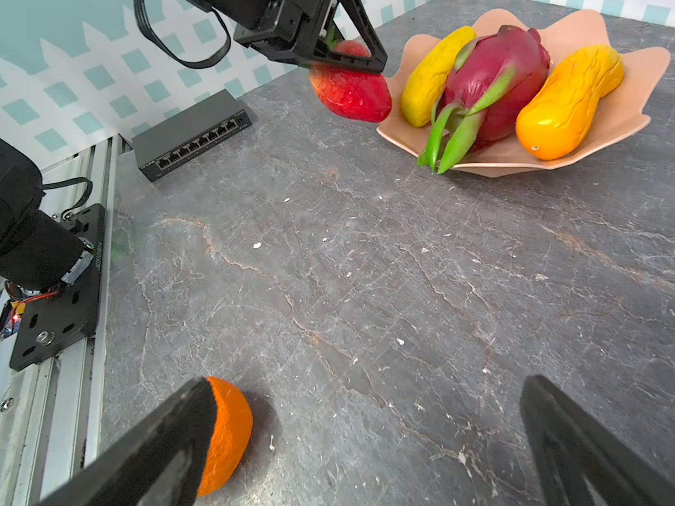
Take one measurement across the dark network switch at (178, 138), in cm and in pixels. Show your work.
Physical size ≈ 16.3 cm
Edge pixels: (137, 163), (242, 102)
Size in the image = √((242 - 137)² + (163 - 102)²) = 121 px
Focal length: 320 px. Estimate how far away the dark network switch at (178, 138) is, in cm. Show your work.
Depth = focal length · physical size / size in the image = 320 · 16.3 / 121 = 43.1 cm
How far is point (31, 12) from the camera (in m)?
0.443
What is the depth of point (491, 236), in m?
0.266
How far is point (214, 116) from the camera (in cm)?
46.8
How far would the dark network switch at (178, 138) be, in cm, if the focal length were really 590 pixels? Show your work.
Depth = focal length · physical size / size in the image = 590 · 16.3 / 121 = 79.5 cm
